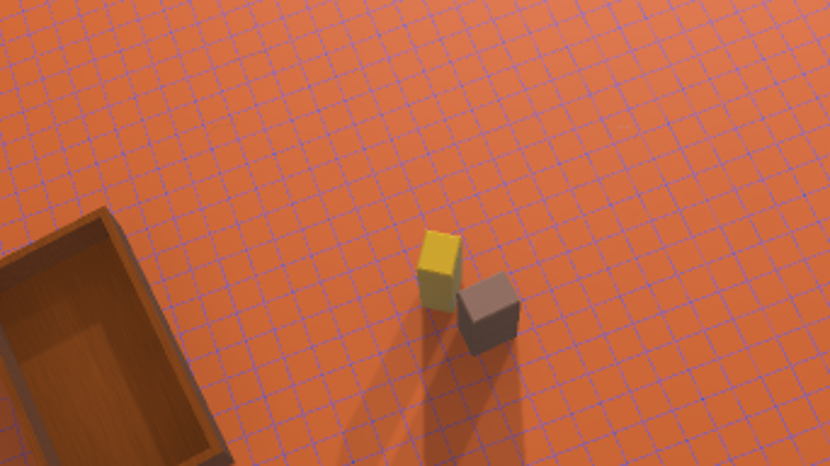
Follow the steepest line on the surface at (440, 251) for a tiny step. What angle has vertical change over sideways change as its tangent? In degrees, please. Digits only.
0
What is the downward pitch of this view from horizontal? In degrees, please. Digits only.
71
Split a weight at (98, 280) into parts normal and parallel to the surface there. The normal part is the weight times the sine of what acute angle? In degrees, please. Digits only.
90
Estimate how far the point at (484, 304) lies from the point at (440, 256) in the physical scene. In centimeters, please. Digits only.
2.8
